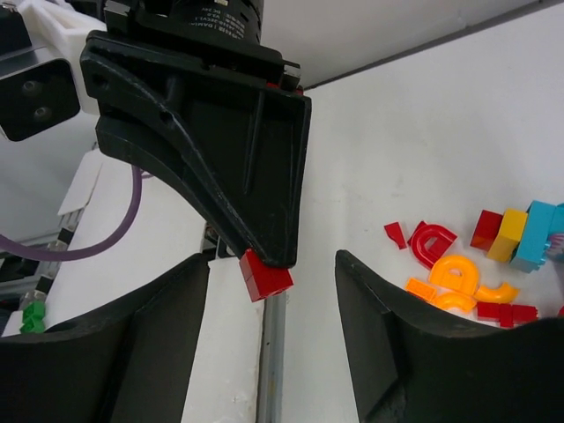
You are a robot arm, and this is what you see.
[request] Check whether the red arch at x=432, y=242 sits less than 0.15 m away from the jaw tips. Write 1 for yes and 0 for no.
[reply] 0
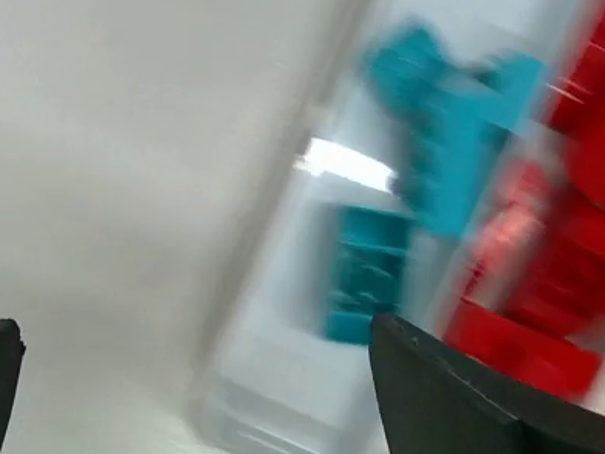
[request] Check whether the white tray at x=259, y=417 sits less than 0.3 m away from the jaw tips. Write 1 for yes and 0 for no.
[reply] 1
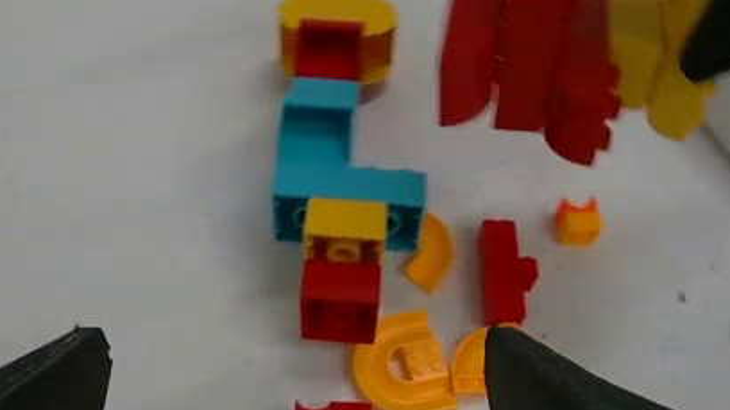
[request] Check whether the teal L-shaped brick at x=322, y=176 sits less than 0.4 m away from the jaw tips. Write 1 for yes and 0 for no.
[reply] 1
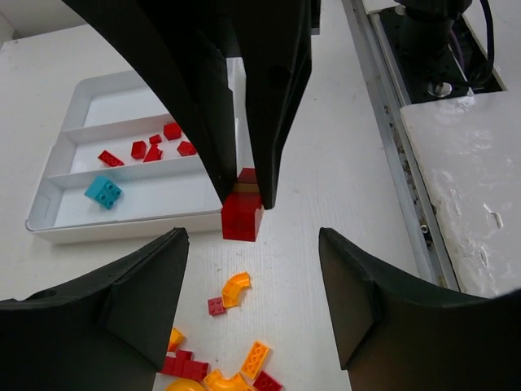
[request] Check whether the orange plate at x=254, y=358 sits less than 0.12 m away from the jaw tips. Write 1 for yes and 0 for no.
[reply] 0
